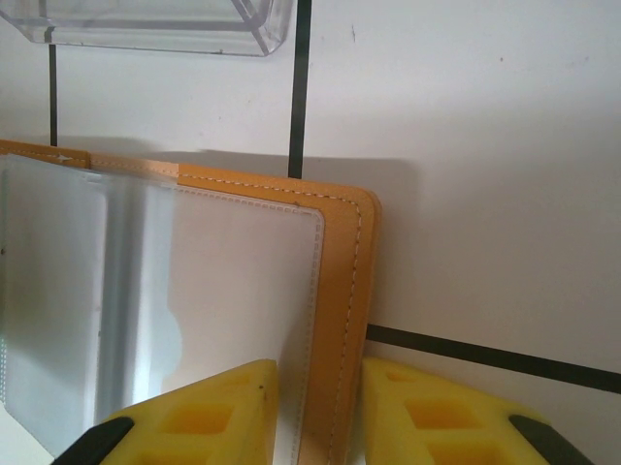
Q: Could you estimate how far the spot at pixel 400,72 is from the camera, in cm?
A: 8.4 centimetres.
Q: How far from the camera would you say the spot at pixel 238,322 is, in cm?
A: It's 9.5 centimetres away.
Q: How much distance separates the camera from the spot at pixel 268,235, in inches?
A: I'd estimate 3.5 inches.
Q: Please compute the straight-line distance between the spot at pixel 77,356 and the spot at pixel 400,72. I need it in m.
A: Approximately 0.120 metres.
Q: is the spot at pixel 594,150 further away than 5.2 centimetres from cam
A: yep
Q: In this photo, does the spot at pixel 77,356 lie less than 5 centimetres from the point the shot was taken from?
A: nope
